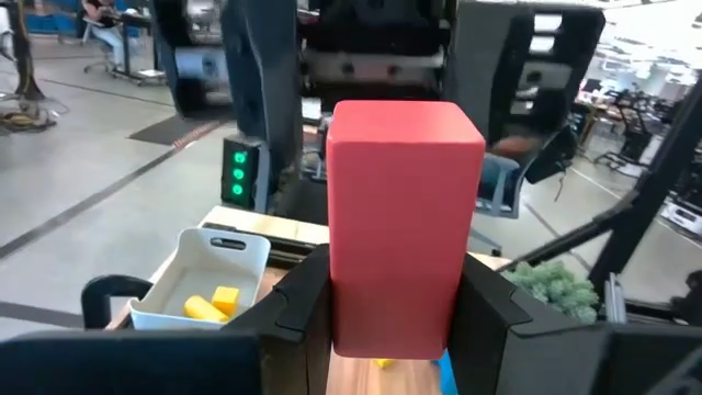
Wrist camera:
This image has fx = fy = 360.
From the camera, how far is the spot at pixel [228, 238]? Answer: Approx. 572 millimeters
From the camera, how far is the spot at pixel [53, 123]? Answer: Approx. 3300 millimeters
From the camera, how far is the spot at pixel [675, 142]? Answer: Approx. 527 millimeters
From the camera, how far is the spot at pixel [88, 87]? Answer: Approx. 4410 millimeters
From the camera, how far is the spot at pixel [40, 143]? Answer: Approx. 2880 millimeters
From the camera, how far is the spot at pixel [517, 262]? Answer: Approx. 613 millimeters
